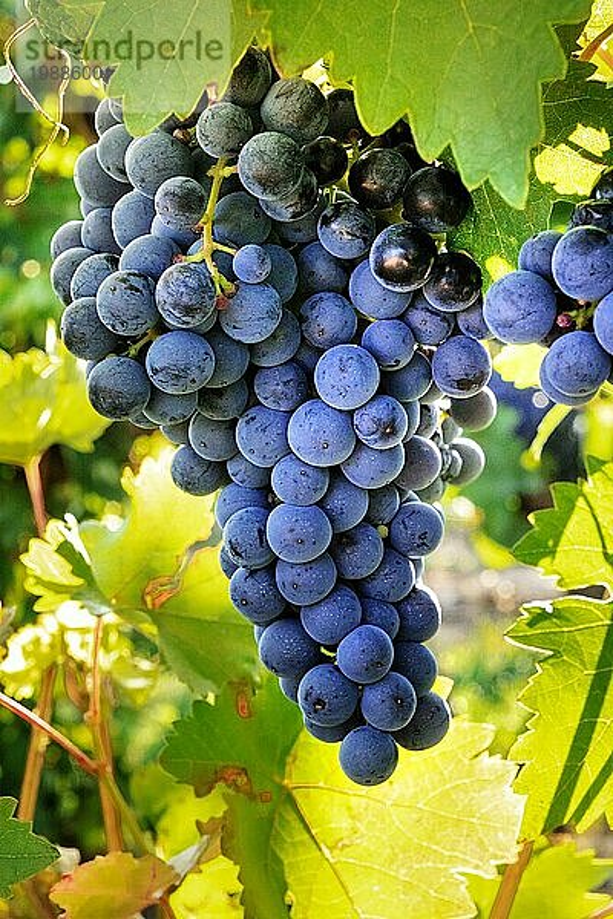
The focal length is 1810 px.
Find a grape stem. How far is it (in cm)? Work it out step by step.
Position in the image: (207, 232)
Edges: (221, 156), (221, 300)
Apparent size = 300 - 156 = 144 px
True size ≈ 3.5 cm
Depth = focal length * true size / apparent size = 1810 * 3.5 / 144 = 44.0 cm
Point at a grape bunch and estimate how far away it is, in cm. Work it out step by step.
Position in the image: (291, 372)
Edges: (218, 103), (390, 771)
Apparent size = sqrt((390 - 218)^2 + (771 - 103)^2) = 690 px
True size ≈ 17.2 cm
Depth = focal length * true size / apparent size = 1810 * 17.2 / 690 = 45.1 cm
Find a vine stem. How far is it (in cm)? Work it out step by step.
Position in the image: (103, 748)
Edges: (97, 619), (112, 849)
Apparent size = sqrt((112 - 97)^2 + (849 - 619)^2) = 230 px
True size ≈ 7.7 cm
Depth = focal length * true size / apparent size = 1810 * 7.7 / 230 = 60.6 cm
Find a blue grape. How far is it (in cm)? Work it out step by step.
Position in the image: (520, 308)
Edges: (495, 336), (546, 281)
Apparent size = sqrt((546 - 495)^2 + (336 - 281)^2) = 75 px
True size ≈ 1.7 cm
Depth = focal length * true size / apparent size = 1810 * 1.7 / 75 = 41.0 cm
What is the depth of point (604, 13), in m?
0.466
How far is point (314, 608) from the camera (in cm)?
46.3
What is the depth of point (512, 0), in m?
0.399
